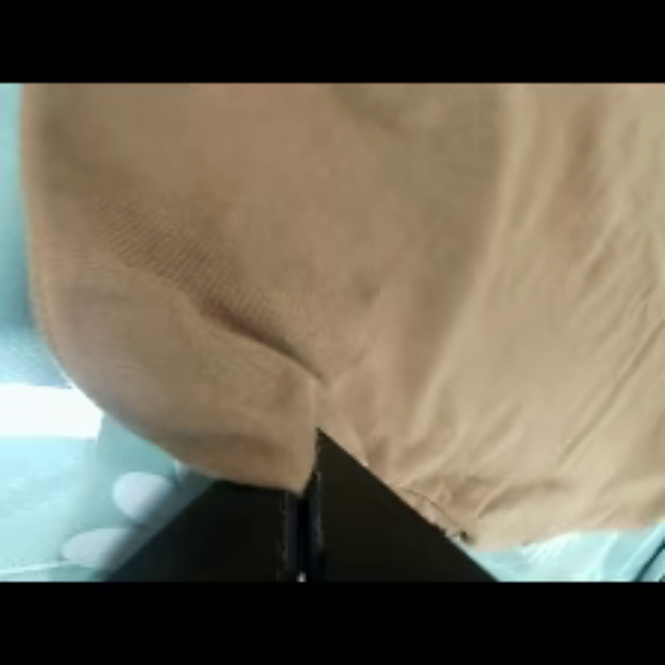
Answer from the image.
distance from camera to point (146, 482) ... 18.3 cm
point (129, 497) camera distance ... 18.2 cm
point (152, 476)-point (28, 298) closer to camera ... point (28, 298)
